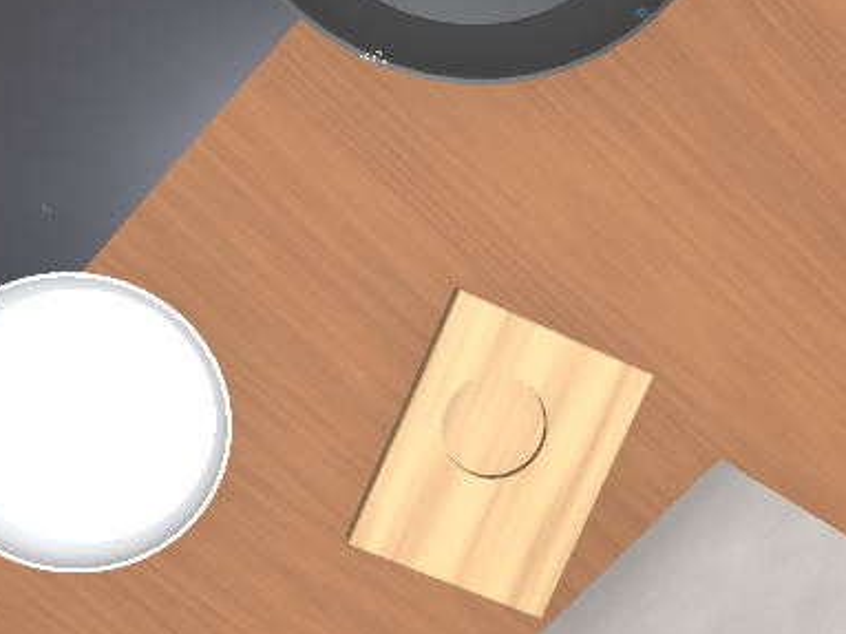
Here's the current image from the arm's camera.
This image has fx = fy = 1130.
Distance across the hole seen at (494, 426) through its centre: 3.1 centimetres
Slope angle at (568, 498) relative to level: 0 degrees
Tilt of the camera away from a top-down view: 8 degrees
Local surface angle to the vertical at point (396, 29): 60 degrees
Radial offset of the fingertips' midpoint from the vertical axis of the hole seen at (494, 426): 2.1 centimetres
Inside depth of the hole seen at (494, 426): 0.5 centimetres
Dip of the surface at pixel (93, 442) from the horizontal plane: 0 degrees
